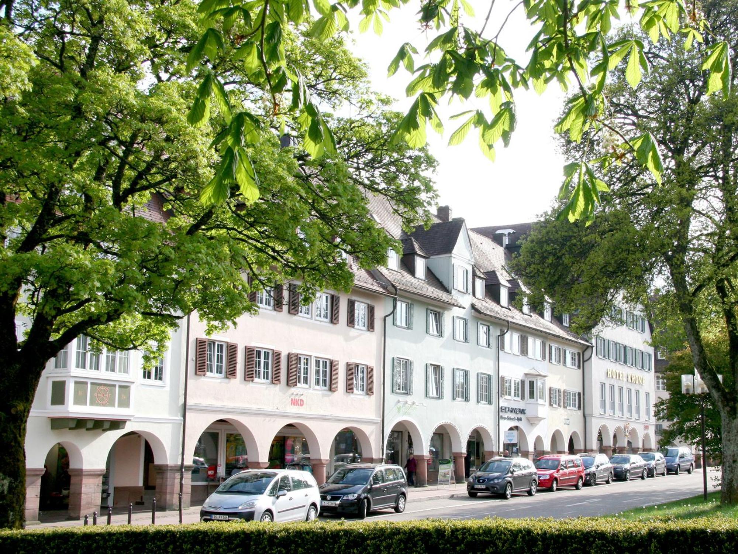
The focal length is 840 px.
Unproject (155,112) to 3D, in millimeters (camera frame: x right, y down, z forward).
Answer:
(-3619, -2792, 14344)

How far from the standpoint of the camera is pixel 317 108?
600 cm

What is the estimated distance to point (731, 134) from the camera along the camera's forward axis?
23.0 m

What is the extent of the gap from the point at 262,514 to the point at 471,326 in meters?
26.7

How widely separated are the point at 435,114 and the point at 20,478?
1125 centimetres

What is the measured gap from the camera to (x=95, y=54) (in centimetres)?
1551

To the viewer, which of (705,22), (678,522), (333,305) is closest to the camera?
(705,22)

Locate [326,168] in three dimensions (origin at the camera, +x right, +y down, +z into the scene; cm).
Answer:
(-85, -215, 1683)

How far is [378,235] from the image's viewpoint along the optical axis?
17234 mm

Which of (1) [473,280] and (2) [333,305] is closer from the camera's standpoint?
(2) [333,305]

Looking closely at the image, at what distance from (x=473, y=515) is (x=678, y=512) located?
7042 millimetres

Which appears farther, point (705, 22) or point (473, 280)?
point (473, 280)

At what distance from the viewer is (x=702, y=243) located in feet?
78.1

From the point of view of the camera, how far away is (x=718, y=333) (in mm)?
42250

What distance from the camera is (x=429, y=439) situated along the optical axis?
41781 mm

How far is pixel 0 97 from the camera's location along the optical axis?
44.4 feet

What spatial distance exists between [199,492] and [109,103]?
772 inches

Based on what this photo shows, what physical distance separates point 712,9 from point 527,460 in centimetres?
2103

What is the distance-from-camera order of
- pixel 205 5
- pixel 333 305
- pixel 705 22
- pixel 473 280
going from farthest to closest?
pixel 473 280 → pixel 333 305 → pixel 705 22 → pixel 205 5

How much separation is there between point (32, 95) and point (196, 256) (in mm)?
3853

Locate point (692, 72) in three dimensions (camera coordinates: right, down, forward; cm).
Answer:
(916, -580, 2392)

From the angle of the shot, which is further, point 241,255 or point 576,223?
point 576,223

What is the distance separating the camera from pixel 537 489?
138 feet
